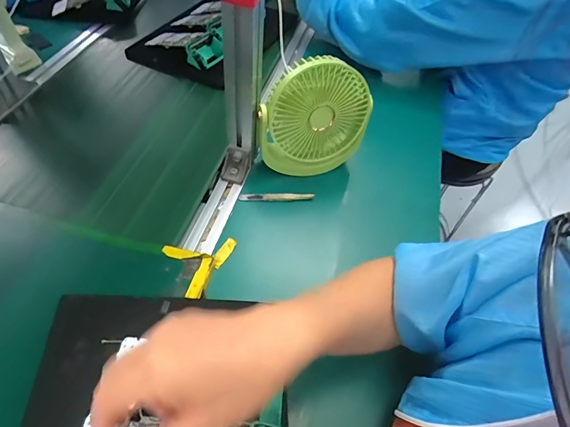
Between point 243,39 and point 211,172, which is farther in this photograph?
point 211,172

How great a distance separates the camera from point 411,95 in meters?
0.827

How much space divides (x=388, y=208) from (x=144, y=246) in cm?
79.8

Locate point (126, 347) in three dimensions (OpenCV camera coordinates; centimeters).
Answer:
(-16.5, 13.9, 37.8)

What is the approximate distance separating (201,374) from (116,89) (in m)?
0.755

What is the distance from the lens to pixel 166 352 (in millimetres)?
226

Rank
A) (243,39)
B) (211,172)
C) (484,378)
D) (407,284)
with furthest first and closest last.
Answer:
(211,172)
(243,39)
(407,284)
(484,378)

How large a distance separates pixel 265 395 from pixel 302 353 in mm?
40

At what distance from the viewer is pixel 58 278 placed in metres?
0.567

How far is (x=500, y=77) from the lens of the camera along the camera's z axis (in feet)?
2.535

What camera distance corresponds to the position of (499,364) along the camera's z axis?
0.851 ft

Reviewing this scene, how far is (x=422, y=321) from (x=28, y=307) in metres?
0.575

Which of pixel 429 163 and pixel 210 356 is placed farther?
pixel 429 163

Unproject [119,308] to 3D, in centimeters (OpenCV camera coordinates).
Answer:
(-18.0, 10.3, 39.4)

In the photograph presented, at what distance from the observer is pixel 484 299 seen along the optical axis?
0.281 meters

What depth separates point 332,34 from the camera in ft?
2.634

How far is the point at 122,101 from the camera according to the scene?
78.8 centimetres

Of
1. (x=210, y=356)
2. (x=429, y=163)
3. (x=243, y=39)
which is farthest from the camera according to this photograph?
(x=429, y=163)

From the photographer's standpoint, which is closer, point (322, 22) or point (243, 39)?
point (243, 39)

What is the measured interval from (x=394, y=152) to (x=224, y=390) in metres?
0.845

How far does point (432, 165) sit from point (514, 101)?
22.3 centimetres

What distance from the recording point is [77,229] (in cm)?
48.7

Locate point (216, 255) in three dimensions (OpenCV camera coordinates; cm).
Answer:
(-9.2, 5.7, 49.5)
